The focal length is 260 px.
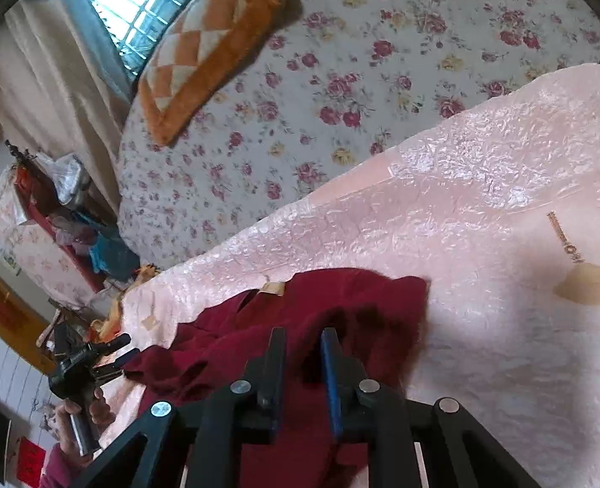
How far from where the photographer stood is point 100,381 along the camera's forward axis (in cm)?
31.2

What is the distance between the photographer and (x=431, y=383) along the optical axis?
0.480ft

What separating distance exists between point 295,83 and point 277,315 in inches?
12.18

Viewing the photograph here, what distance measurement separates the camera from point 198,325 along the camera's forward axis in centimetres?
42.3

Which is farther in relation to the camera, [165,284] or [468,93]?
[165,284]

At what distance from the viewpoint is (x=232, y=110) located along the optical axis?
1.220 ft

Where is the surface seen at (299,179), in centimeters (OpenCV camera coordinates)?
(-0.1, -8.7, 34.9)

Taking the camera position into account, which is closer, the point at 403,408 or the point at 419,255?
the point at 403,408

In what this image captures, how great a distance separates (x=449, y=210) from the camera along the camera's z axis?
0.743ft

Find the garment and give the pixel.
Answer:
(364,296)

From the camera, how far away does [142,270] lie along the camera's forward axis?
29.12 inches

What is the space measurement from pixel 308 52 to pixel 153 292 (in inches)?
24.74

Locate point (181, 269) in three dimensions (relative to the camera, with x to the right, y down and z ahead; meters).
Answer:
(-0.269, 0.054, 0.546)

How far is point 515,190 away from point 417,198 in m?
0.105

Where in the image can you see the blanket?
(486, 224)

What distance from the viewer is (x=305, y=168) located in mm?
340

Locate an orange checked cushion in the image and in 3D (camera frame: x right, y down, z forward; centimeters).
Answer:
(207, 55), at (-14.8, -31.4, 32.7)

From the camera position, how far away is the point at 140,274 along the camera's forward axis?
0.730 m

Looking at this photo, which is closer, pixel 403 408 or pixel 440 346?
pixel 403 408

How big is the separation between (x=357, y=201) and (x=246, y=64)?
27.4 centimetres
